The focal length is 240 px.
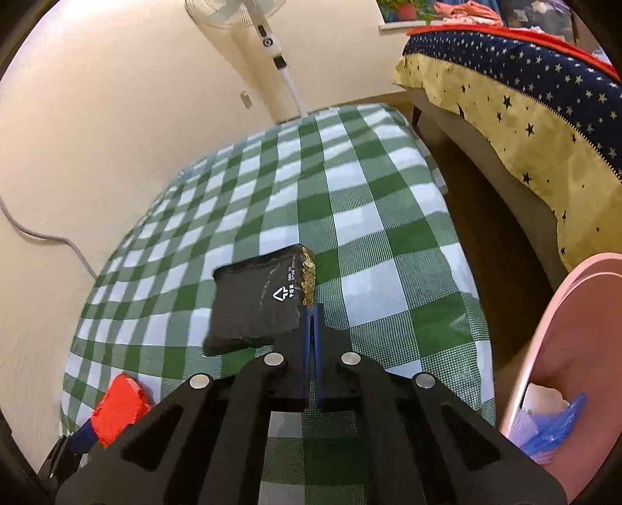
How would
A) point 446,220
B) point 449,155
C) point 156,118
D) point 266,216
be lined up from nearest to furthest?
point 446,220 → point 266,216 → point 156,118 → point 449,155

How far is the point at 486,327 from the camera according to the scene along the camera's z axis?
92mm

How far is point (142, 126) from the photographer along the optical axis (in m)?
0.395

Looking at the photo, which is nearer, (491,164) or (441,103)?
(491,164)

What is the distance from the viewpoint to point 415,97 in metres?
0.691

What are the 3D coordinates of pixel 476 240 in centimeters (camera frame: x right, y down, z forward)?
(41.5, -3.8, 49.2)

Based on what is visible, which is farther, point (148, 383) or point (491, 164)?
point (491, 164)

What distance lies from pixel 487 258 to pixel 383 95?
1.084 metres

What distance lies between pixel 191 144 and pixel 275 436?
0.707 metres

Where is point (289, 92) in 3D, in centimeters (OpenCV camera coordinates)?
(-11.8, -90.5, 110.3)

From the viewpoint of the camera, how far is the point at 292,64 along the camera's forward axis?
95.9 centimetres

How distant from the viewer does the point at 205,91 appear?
2.078 ft

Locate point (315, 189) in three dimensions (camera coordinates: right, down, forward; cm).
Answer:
(0.4, -5.6, 20.0)

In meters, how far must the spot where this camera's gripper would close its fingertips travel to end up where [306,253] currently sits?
0.044

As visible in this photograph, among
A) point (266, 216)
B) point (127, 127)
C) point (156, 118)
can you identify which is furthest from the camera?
point (156, 118)

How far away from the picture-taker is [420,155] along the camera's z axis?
182mm

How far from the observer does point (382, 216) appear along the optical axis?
0.496 feet

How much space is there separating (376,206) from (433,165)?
25.4 cm

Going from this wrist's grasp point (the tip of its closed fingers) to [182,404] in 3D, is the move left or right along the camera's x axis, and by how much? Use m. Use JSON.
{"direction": "left", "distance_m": 0.040}

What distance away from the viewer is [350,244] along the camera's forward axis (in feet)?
0.486

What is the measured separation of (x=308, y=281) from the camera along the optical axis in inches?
5.51

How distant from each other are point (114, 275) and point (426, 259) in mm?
375

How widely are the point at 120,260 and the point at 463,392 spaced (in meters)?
0.414

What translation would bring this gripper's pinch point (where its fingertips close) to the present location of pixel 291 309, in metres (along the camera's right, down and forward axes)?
(-0.012, -0.006, 0.002)

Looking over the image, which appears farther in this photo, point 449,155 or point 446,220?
point 449,155

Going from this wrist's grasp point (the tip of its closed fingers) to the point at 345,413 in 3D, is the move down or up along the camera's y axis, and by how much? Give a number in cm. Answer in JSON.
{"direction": "down", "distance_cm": 3.5}

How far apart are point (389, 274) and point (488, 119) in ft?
1.414
